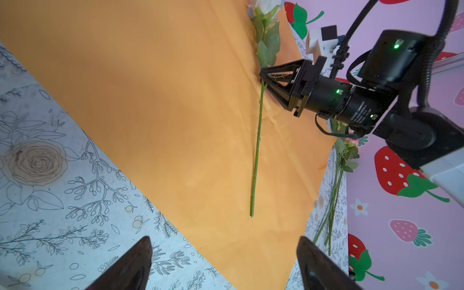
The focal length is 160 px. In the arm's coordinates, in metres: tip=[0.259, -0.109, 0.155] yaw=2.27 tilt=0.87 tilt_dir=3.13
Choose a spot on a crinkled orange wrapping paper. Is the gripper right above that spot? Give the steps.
Crinkled orange wrapping paper: at (148, 69)
Where the gripper would land: (154, 209)
Error right in the image ≈ -0.019 m
Error up in the image ≈ 0.170 m
Image right, in the arm's axes = (cos(yaw), sin(yaw)) = (cos(2.27), sin(2.27)) = (-0.644, 0.765)
Image up, in the arm's axes = (-sin(yaw), cos(yaw)) = (-0.765, -0.644)
Move = error right × image right + error up × image up = -0.019 × (-0.644, 0.765) + 0.170 × (-0.765, -0.644) = (-0.118, -0.124) m
New position = tip + move = (0.259, -0.109) + (-0.118, -0.124) = (0.141, -0.233) m
Length of the move = √((-0.118)² + (-0.124)²) = 0.171 m
Lined up (within 0.02 m)? 0.171 ≥ 0.02, so no
